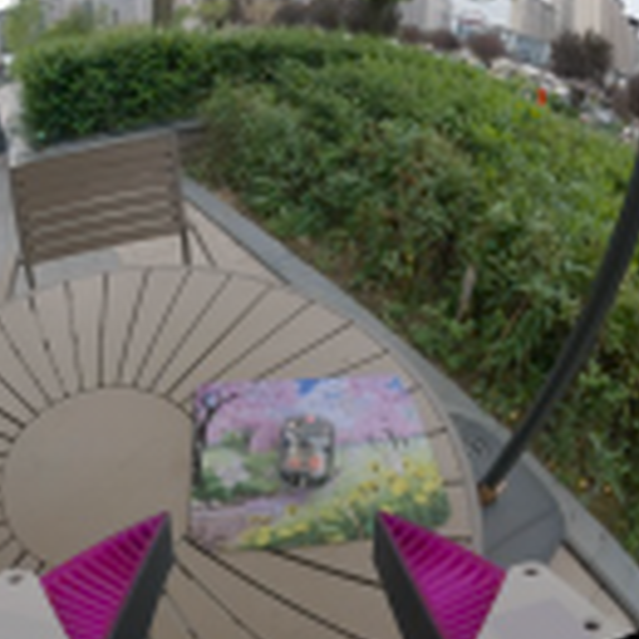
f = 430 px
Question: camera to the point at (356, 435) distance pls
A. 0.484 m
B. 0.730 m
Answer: A. 0.484 m

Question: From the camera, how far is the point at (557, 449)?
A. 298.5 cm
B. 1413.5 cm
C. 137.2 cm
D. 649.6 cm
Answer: C. 137.2 cm

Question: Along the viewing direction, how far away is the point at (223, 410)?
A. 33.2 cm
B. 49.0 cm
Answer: B. 49.0 cm

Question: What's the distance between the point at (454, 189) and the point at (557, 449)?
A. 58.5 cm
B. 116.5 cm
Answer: B. 116.5 cm

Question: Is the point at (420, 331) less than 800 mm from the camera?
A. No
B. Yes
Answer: A. No

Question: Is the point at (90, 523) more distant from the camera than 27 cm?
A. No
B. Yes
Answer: B. Yes

